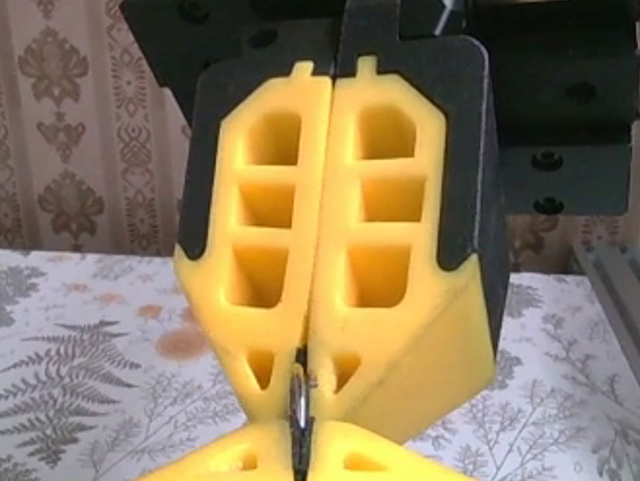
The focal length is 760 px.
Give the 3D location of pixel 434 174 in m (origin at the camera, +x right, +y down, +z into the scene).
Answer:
(0.017, -0.010, 0.116)

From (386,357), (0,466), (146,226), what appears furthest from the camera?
(146,226)

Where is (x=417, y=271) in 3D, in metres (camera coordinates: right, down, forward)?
(0.014, 0.004, 0.112)

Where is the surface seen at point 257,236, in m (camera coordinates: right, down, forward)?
(-0.010, -0.001, 0.123)

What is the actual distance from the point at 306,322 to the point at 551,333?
478 mm

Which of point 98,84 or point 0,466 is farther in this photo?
point 98,84

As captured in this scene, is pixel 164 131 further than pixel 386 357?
Yes

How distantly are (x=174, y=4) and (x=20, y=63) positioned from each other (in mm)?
590

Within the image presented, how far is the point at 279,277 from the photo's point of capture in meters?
0.12

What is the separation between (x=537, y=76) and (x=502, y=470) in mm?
330

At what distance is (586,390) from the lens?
497 millimetres

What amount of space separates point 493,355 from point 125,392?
40.9 centimetres

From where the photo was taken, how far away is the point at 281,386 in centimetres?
11.2

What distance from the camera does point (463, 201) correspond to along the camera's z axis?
11.3 cm

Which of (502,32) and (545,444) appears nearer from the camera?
(502,32)

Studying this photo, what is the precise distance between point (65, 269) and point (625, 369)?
0.45 metres

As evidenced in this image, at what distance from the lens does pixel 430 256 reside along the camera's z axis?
0.11m

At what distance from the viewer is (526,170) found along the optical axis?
0.539 feet

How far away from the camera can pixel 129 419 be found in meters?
0.47

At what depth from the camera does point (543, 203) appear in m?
0.17

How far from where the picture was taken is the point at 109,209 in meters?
0.72

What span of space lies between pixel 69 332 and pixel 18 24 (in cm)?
29.0

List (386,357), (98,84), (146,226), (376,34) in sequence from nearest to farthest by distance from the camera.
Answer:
(386,357) → (376,34) → (98,84) → (146,226)
